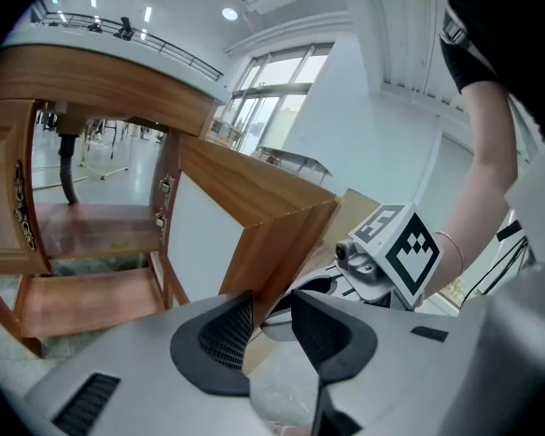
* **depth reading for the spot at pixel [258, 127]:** 11 feet
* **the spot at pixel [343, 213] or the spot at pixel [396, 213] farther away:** the spot at pixel [343, 213]
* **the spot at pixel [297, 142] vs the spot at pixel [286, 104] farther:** the spot at pixel [286, 104]
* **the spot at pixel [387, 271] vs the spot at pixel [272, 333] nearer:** the spot at pixel [387, 271]
